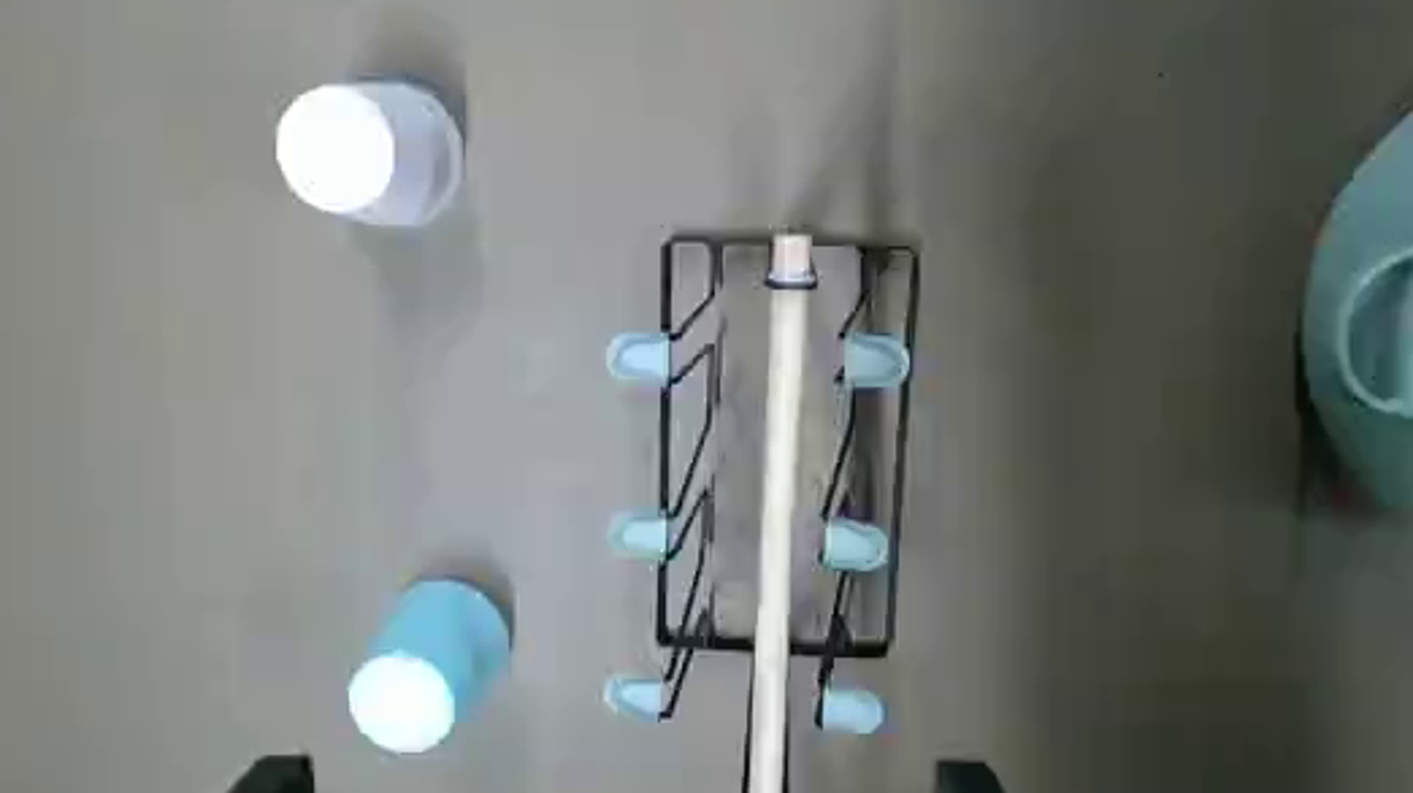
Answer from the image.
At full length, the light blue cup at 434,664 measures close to 4.0 inches.
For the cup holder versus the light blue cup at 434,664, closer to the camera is the cup holder.
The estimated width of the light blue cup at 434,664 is 2.5 inches.
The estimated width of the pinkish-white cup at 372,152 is 2.7 inches.
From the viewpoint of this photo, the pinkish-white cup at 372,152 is 19.1 inches away.
